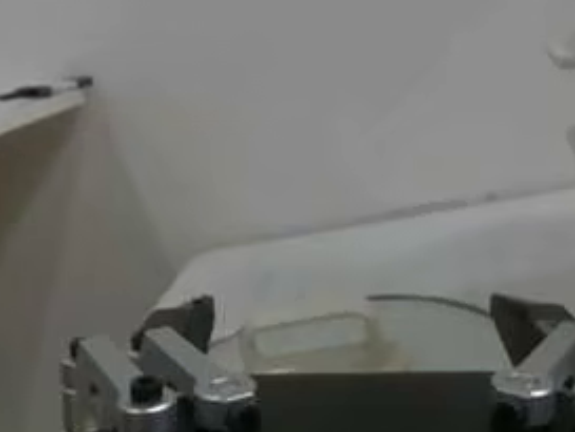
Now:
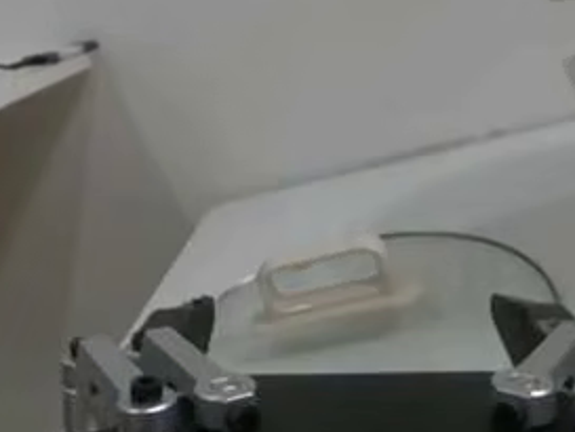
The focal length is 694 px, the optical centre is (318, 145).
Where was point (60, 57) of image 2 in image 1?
[52, 91]
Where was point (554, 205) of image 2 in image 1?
[549, 275]
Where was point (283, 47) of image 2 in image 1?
[279, 95]
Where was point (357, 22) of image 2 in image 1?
[355, 74]
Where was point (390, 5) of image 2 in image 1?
[390, 60]
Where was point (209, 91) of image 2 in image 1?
[202, 135]
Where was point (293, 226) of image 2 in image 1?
[279, 279]
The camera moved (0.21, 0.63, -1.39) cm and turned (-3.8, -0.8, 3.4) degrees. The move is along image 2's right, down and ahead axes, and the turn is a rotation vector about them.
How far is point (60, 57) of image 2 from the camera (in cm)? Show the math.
Same point in image 1: (52, 91)
Lens distortion: small
Corrected for the turn = (52, 91) rotated by (3.8, 0.8, -3.4) degrees = (57, 60)
Parallax in x = 57 - 60 = -3 px, too small to triangulate
Estimated depth ≈ 72.8 cm
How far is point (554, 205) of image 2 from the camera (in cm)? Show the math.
Same point in image 1: (549, 275)
Lens distortion: small
Corrected for the turn = (549, 275) rotated by (3.8, 0.8, -3.4) degrees = (563, 214)
Parallax in x = 563 - 554 = 9 px, too small to triangulate
Estimated depth ≈ 56.9 cm
